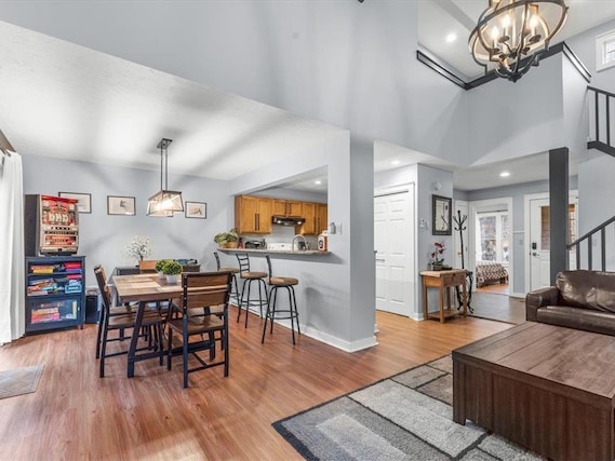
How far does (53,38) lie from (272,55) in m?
1.64

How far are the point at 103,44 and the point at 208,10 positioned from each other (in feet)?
2.94

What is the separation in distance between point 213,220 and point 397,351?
4.45 metres

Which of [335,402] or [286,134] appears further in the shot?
[286,134]

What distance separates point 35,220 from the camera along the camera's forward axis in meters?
4.35

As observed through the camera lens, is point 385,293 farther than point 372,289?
Yes

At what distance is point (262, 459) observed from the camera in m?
1.76

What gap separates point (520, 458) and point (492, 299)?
5.30 meters

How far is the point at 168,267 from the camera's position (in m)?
3.32

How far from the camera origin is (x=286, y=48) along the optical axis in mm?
3044

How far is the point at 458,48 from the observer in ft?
18.2

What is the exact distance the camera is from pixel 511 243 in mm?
6490

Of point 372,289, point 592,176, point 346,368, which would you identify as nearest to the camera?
point 346,368

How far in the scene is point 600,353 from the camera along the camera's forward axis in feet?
6.38

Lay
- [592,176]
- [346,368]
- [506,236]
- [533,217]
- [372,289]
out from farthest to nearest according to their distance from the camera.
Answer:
[506,236] → [533,217] → [592,176] → [372,289] → [346,368]

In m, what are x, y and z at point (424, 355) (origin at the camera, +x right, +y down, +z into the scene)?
(1.24, 1.33, 3.25)

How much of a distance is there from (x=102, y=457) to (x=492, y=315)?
203 inches

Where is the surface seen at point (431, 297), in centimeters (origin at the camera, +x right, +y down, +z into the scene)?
(200, 108, 492)

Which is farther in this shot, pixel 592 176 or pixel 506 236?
pixel 506 236

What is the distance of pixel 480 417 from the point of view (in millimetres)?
1906

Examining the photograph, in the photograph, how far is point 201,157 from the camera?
484 cm

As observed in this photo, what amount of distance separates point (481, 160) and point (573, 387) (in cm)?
414

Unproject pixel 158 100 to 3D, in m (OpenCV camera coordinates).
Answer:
(-1.39, -1.21, 2.97)
